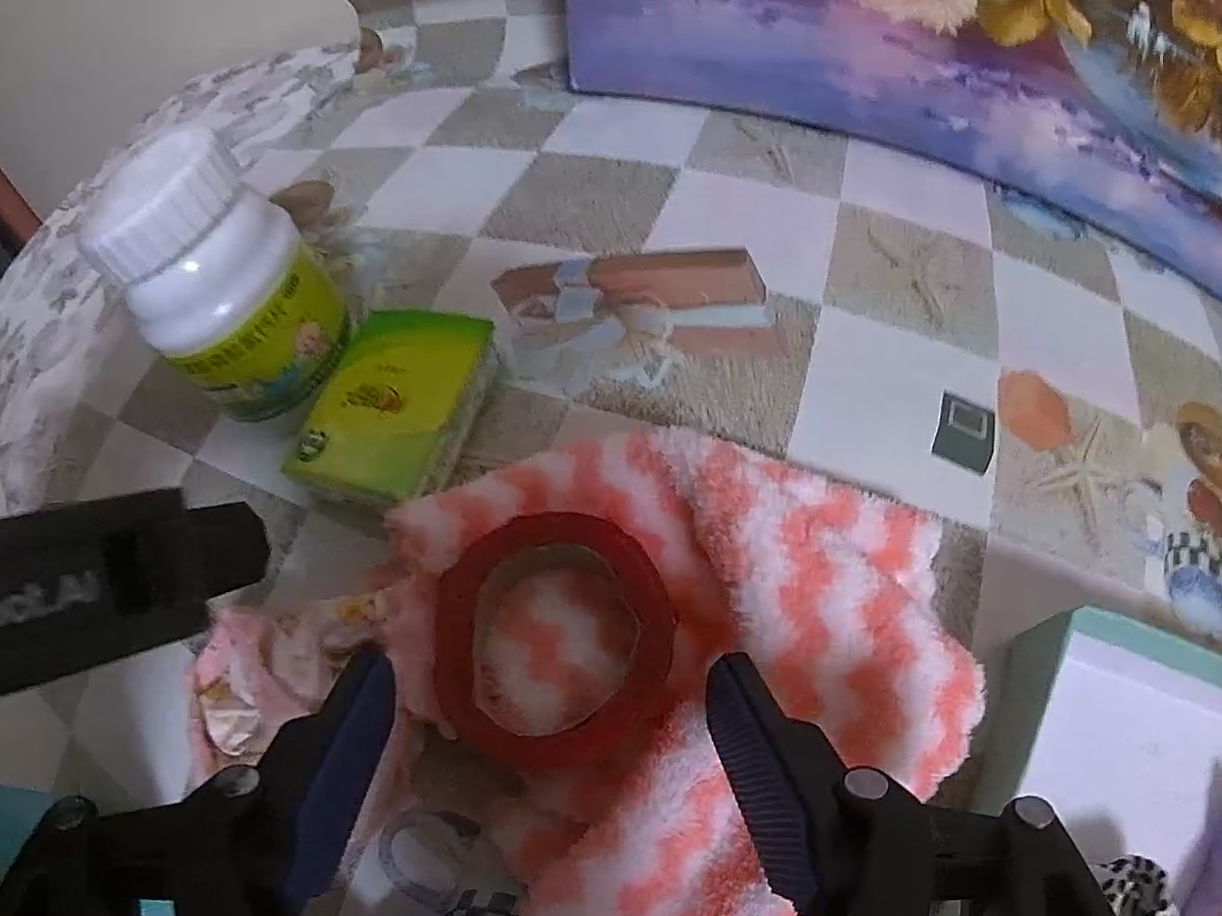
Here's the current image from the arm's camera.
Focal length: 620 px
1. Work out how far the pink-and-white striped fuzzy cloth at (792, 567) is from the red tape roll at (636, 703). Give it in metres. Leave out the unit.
0.041
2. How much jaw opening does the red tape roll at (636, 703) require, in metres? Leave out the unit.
0.051
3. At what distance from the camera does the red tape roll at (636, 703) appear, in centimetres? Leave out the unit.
11.6
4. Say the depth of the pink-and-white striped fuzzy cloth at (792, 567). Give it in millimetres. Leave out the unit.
114
